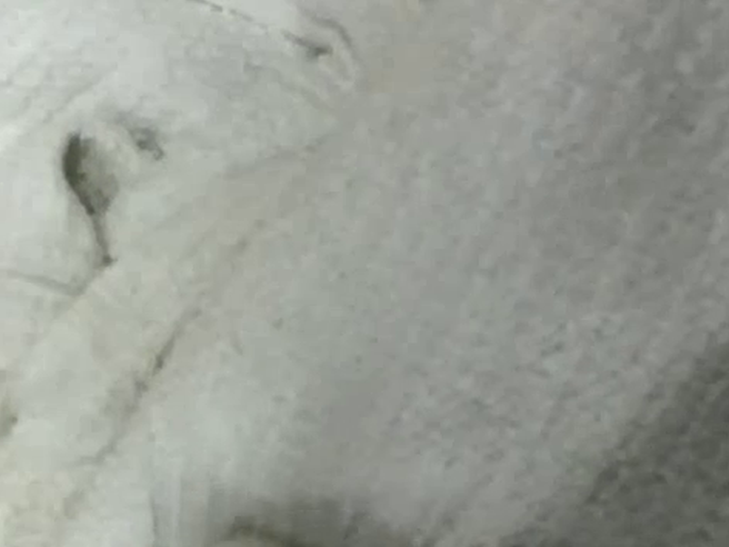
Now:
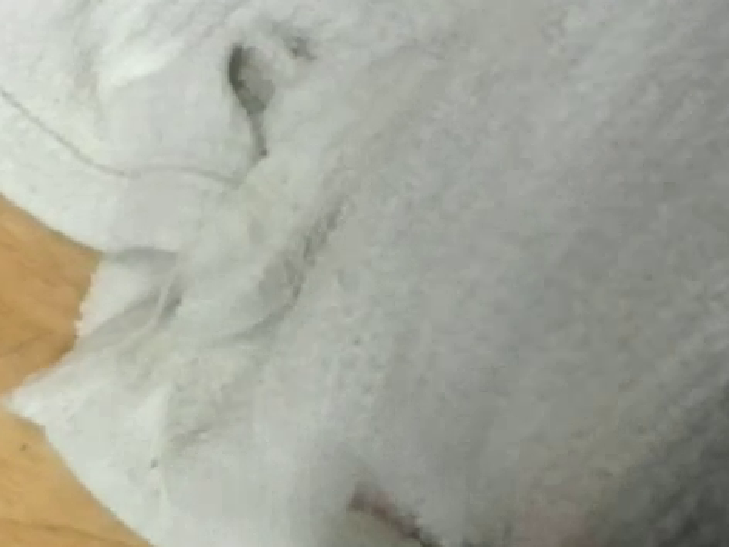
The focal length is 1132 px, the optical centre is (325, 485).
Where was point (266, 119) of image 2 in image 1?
[108, 222]
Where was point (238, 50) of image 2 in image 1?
[75, 140]
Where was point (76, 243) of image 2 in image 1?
out of view
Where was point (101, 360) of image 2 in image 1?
out of view
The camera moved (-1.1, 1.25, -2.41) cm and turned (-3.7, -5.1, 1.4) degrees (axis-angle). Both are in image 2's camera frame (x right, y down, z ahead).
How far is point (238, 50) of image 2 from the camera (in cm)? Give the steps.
Match in image 1: (75, 140)
Lens distortion: small
Without the rotation = (75, 140) rotated by (3.7, 5.1, -1.4) degrees = (165, 70)
Disparity in x = 165 - 238 = -73 px
Pixels from centre = 165 - 325 = -160 px
Depth = (focal length · move right - pixels from centre · move ahead) / disparity = (1132 · (-1.1) - (-160) · (-2.41)) / (-73) = (-1245.2 - 385.6) / (-73) = -1630.8 / (-73) = 22.3 cm
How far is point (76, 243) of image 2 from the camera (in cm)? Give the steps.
Match in image 1: out of view, so can't triangulate
Depth ≈ 25.3 cm
